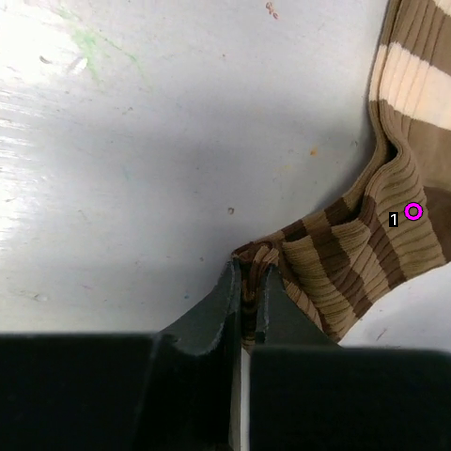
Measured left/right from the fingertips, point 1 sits 7.3 centimetres right.
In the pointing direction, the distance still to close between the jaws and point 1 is 3.6 centimetres.
